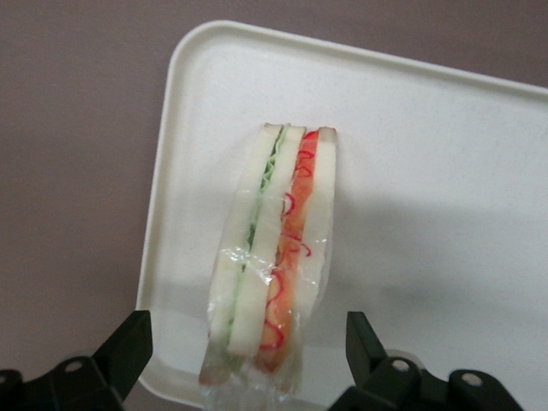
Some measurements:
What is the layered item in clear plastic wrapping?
A wrapped sandwich

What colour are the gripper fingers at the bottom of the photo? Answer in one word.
Black

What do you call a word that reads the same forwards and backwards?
A word that reads the same in both directions is called a palindrome.

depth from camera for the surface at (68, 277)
Approx. 0.252 m.

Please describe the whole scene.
A sandwich in clear wrapping lies on a white tray, which rests on a brownish surface. Two black gripper fingers reach in from the bottom corners, one on either side of the sandwich.

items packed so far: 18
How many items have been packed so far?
So far, 18 items have been packed.

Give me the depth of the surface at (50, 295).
Approx. 0.257 m.

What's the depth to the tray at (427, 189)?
Approx. 0.213 m.

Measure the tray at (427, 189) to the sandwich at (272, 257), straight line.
Approx. 0.124 m.

